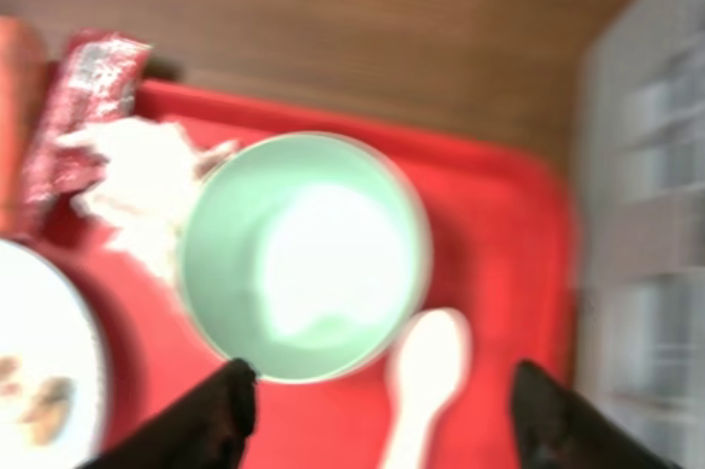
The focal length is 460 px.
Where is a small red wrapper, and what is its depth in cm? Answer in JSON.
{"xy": [91, 95], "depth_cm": 26.8}
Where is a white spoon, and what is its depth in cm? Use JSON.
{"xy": [431, 353], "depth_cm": 24.2}
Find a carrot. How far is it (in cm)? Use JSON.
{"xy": [6, 48], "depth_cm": 25.3}
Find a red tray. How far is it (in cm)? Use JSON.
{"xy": [494, 199], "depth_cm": 27.1}
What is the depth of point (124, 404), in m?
0.253
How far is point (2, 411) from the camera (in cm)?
24.5
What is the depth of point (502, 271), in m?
0.262
